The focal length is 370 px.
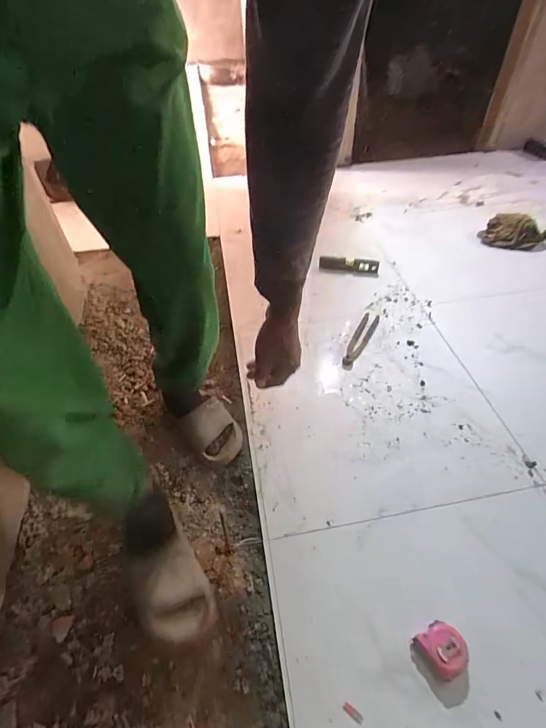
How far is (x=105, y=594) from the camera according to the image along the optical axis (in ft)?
2.301

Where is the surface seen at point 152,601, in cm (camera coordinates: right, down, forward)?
(-20.2, 39.8, 62.2)

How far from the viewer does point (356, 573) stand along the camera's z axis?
69.3 centimetres

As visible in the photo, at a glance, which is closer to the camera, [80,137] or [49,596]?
[80,137]

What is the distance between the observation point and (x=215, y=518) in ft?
2.515

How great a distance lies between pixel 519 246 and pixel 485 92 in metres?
1.352

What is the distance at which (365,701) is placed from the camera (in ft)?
1.876

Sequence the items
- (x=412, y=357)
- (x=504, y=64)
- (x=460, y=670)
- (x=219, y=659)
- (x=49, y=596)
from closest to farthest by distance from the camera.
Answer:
(x=460, y=670), (x=219, y=659), (x=49, y=596), (x=412, y=357), (x=504, y=64)

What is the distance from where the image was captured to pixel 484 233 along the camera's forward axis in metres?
1.412

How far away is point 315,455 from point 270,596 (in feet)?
0.973

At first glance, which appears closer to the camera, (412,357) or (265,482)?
(265,482)

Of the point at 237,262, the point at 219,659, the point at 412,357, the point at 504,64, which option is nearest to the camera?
the point at 219,659

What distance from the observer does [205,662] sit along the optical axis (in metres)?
0.629

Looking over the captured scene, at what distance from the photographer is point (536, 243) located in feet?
4.626

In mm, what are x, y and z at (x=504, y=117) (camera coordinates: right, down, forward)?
(1351, -1442, 2126)

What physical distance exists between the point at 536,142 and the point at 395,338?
2043 mm

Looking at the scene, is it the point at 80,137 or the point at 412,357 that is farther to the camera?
the point at 412,357

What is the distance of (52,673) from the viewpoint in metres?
0.635

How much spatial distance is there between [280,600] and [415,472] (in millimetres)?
388

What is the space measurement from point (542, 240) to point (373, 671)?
1533 millimetres

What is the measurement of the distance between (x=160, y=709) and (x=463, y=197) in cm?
217.9

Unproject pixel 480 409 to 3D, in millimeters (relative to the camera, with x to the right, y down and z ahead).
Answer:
(509, 112, 899)

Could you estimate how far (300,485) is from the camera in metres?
0.808
